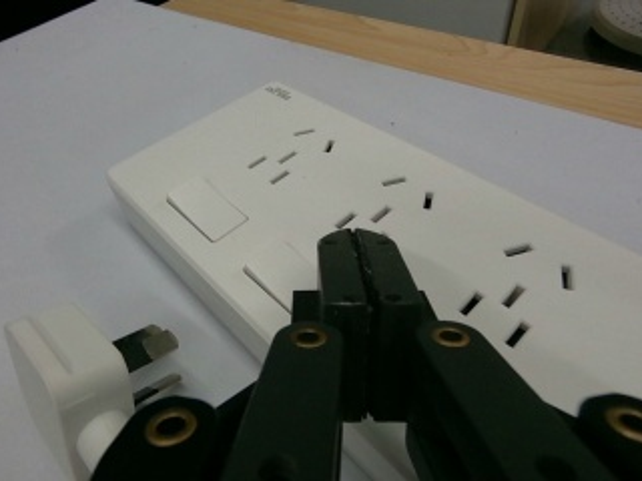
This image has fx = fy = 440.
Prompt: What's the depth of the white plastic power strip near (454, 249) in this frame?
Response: 12.2 cm

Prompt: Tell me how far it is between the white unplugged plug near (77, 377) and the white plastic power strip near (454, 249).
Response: 9.8 cm

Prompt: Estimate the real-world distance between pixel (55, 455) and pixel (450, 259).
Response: 12.0 cm

